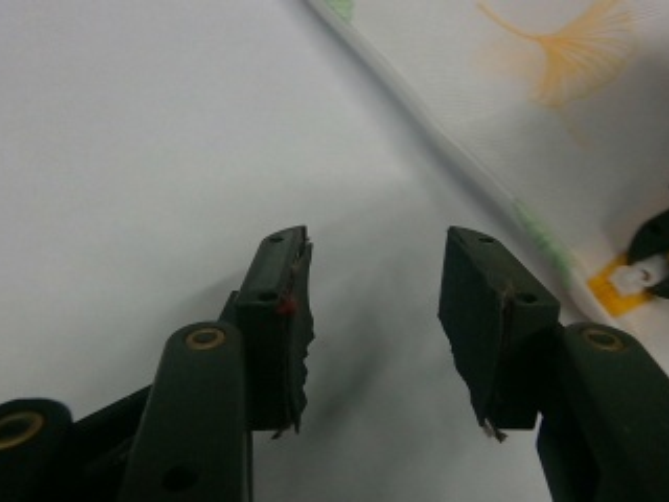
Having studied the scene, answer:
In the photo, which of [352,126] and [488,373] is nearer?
[488,373]

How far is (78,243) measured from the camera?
0.141 metres

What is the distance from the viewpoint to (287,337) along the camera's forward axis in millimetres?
77

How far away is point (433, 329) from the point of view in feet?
0.450

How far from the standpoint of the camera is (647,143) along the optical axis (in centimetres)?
17.1

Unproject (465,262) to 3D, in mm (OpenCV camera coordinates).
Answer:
(26, 2, 91)

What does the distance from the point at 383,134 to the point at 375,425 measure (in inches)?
3.90

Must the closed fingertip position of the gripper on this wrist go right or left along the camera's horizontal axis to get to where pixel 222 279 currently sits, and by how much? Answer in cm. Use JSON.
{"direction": "left", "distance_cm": 4.4}

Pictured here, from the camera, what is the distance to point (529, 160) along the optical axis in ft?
0.541

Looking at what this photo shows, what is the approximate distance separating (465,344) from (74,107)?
6.13 inches

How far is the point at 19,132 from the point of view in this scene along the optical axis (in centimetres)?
15.6

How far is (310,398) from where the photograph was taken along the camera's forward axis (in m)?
0.128

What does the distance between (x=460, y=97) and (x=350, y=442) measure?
0.425ft

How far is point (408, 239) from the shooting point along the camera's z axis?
0.488 feet

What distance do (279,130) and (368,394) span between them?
95 mm

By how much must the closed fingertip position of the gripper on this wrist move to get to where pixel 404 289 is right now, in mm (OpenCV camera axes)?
(12, 5, 28)

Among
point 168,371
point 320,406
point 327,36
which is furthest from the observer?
point 327,36

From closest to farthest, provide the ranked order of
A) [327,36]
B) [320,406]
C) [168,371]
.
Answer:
[168,371] < [320,406] < [327,36]

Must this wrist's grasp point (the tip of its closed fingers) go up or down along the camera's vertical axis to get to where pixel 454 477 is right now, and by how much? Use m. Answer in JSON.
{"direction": "down", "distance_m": 0.053}

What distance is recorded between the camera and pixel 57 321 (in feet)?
0.432

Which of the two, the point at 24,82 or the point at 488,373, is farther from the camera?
the point at 24,82

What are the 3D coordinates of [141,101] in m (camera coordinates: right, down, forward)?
(-0.070, -0.054, 0.165)

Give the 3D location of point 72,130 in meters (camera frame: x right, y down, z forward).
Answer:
(-0.092, -0.042, 0.158)

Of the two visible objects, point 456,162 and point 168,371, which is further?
point 456,162

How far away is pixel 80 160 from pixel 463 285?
13.3cm

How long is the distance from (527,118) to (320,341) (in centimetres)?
11.6

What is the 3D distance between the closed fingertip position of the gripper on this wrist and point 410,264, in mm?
35
